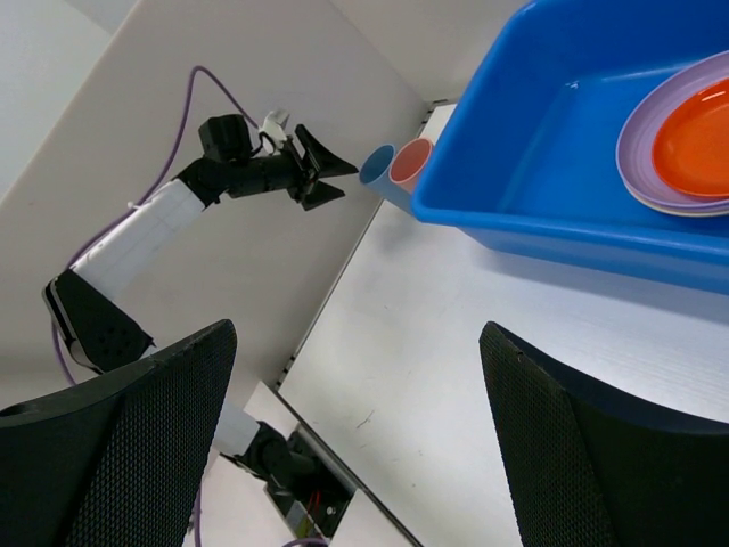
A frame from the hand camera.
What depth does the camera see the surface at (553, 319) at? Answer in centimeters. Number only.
54.7
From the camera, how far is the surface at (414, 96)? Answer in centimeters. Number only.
101.3
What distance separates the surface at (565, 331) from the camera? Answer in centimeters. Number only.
52.9
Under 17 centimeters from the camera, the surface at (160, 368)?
Yes
